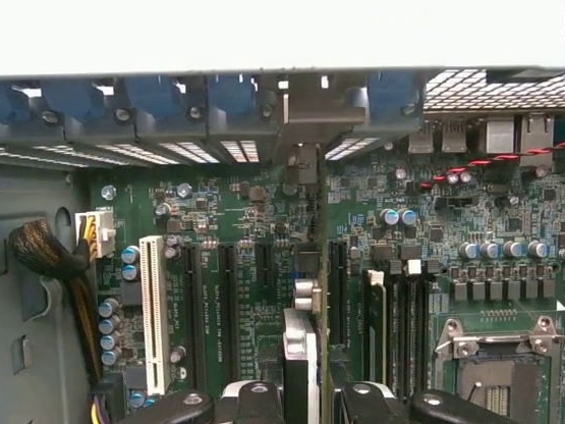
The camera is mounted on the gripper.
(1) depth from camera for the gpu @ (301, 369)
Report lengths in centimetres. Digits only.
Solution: 12.6
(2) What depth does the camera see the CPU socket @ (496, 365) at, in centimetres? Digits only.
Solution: 23.1
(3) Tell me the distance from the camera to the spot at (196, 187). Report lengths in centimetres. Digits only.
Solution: 22.3
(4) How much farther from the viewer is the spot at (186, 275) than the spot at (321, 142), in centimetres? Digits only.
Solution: 8.3
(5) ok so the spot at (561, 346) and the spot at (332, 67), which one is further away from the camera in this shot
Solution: spot at (561, 346)
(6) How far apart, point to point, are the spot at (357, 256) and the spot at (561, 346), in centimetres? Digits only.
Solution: 13.5
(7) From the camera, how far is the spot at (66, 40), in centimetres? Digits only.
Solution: 7.2
